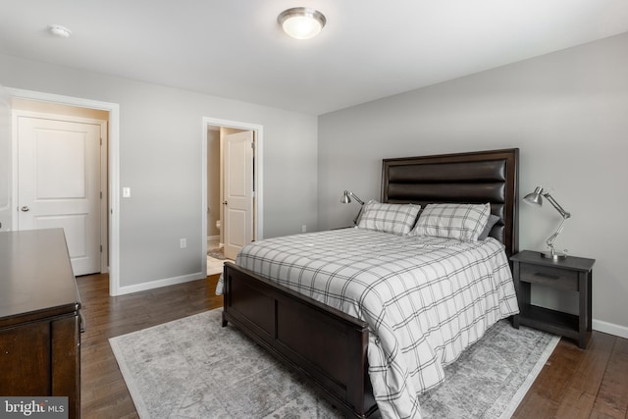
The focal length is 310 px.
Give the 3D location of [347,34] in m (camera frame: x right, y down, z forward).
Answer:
(0.27, -1.40, 2.47)

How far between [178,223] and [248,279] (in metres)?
2.03

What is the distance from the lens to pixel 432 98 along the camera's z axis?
3.71 meters

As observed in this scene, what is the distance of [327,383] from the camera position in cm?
170

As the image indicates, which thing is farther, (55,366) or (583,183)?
(583,183)

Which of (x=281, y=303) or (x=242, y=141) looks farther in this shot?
(x=242, y=141)

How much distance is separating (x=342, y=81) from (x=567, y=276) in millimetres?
2845

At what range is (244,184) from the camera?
15.8ft

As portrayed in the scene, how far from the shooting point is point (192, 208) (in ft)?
13.3

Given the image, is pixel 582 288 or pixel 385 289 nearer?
pixel 385 289

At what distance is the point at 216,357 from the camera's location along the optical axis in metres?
2.22

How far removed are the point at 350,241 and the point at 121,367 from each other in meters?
1.96

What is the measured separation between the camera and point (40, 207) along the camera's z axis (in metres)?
3.81

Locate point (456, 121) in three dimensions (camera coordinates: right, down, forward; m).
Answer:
(1.62, -1.00, 3.51)

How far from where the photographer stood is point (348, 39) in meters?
2.55

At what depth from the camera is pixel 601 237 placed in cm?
262

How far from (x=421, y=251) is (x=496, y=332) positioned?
1.08 meters

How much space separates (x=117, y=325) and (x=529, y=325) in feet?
11.8

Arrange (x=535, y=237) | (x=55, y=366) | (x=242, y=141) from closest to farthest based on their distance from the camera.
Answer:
1. (x=55, y=366)
2. (x=535, y=237)
3. (x=242, y=141)

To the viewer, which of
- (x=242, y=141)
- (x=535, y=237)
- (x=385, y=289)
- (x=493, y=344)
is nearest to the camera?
(x=385, y=289)

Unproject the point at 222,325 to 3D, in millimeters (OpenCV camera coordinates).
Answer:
(-806, 1017, 2713)

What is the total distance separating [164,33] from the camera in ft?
8.09

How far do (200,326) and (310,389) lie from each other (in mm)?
1283
